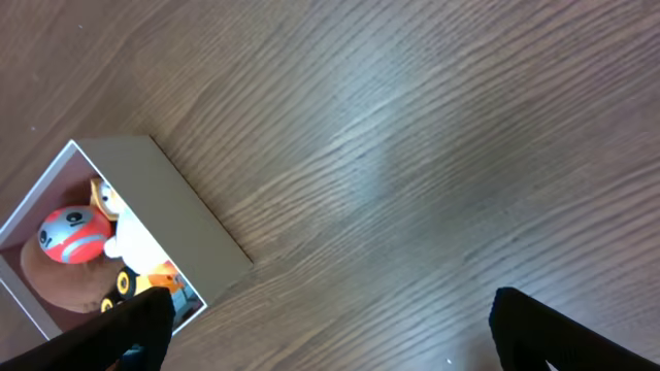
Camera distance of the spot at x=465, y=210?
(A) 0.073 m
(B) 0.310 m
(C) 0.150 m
(B)
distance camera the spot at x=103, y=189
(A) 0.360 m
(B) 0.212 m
(A)
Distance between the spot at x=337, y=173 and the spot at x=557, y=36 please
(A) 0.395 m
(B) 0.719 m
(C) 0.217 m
(C)
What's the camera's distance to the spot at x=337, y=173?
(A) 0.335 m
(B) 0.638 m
(A)
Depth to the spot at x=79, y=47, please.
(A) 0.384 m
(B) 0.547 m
(A)
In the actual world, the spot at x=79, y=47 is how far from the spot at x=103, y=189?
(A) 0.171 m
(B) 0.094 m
(A)
